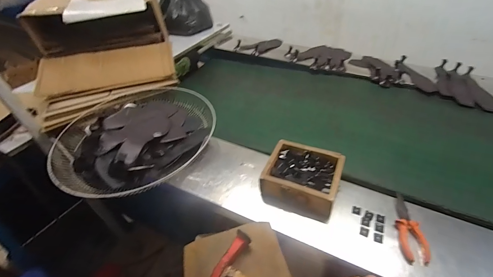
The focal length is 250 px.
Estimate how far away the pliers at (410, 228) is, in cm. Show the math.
Edges: (396, 195), (429, 263)
Real span across the view: about 16.9 cm
Apparent span = sqrt((429 - 396)^2 + (263 - 195)^2) = 76 px
Depth = focal length * real span / apparent span = 250 * 16.9 / 76 = 55.6 cm
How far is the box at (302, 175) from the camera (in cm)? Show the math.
Edges: (263, 168), (338, 191)
Real span across the view: about 20.1 cm
Apparent span = sqrt((338 - 263)^2 + (191 - 168)^2) = 78 px
Depth = focal length * real span / apparent span = 250 * 20.1 / 78 = 64.4 cm
